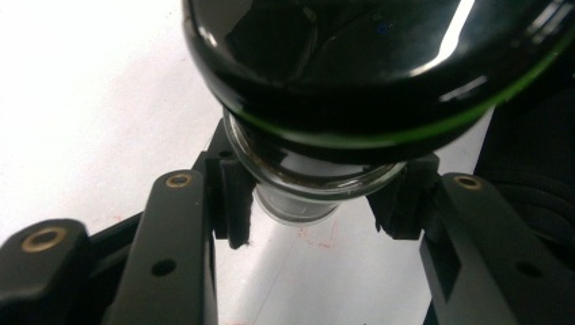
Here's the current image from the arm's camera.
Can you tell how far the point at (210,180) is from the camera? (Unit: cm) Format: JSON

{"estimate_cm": 9.0}

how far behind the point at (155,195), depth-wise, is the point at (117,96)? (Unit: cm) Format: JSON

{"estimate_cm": 14.9}

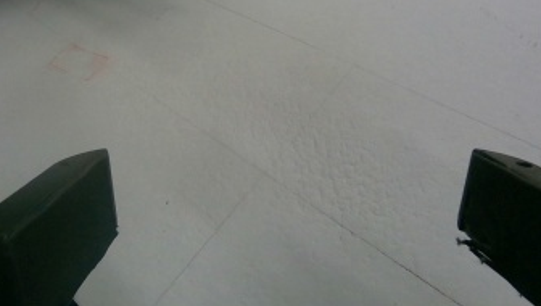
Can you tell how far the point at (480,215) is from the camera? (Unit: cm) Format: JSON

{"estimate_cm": 8.6}

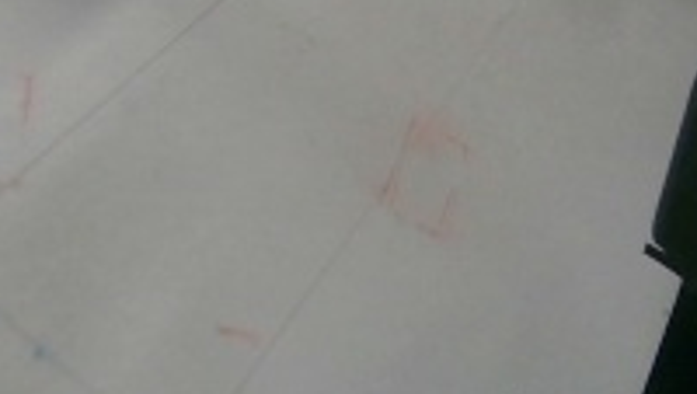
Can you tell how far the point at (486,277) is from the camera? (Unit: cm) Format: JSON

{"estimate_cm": 26.8}

